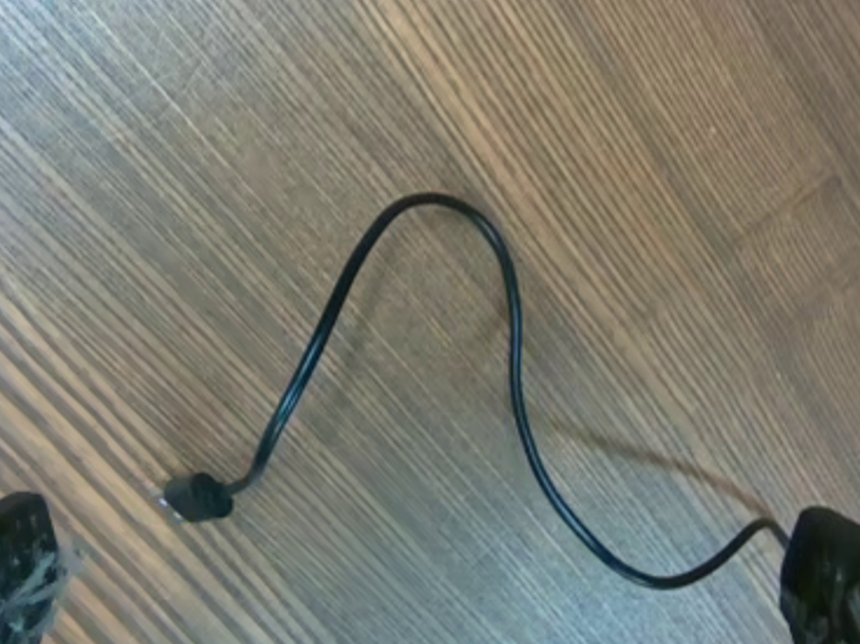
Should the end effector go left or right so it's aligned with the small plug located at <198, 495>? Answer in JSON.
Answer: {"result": "left"}
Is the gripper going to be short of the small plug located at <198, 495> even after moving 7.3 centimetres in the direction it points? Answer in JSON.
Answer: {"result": true}
